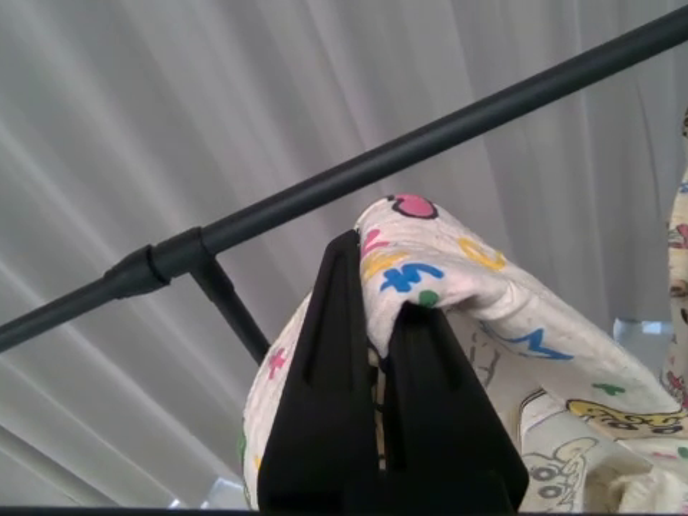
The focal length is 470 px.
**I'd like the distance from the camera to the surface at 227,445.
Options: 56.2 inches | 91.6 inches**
56.2 inches

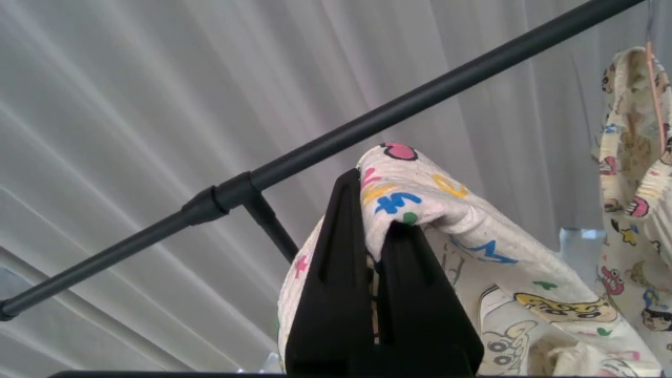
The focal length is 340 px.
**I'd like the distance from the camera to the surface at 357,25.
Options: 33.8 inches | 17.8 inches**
33.8 inches

